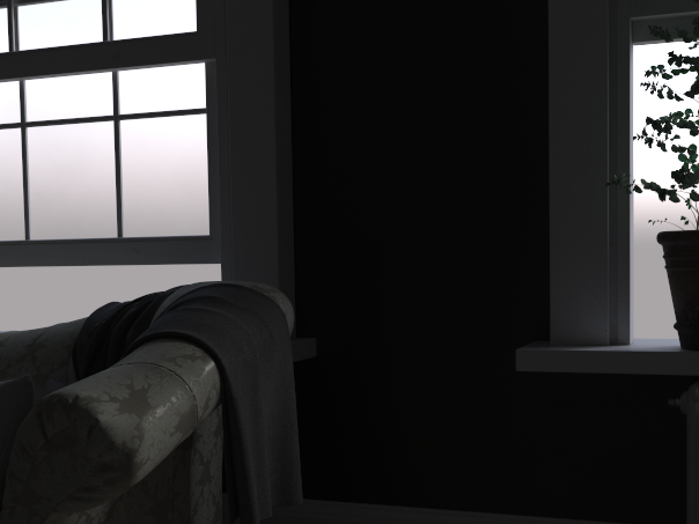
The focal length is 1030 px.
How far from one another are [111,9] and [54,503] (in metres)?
2.31

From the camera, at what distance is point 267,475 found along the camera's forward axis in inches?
94.6

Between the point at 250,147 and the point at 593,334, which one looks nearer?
the point at 593,334

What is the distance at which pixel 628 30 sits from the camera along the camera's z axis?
3.13 meters

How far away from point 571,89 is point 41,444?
1.94 metres

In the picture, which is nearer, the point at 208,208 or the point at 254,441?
the point at 254,441

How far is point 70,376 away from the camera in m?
3.17

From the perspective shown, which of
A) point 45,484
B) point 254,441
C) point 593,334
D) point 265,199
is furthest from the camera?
point 265,199

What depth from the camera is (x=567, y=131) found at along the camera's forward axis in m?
3.17

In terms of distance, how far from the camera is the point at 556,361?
3031 millimetres

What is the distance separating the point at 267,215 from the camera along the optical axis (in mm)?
3547

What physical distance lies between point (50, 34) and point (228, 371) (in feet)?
7.13

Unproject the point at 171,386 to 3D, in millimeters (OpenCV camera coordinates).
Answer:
(-370, 261, 2126)

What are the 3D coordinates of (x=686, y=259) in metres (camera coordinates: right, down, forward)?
(0.95, -0.01, 2.89)

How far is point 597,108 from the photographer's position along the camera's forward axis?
3138 millimetres

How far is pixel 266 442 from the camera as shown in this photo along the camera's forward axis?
251 cm

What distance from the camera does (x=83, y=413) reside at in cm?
197

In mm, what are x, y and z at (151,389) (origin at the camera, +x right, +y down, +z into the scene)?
(-407, 261, 2095)

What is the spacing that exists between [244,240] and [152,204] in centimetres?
47

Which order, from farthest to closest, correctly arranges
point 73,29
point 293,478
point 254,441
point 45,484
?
point 73,29 > point 293,478 > point 254,441 > point 45,484

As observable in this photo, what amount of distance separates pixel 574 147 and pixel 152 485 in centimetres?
165

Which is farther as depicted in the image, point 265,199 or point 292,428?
point 265,199

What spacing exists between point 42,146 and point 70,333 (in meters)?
1.05
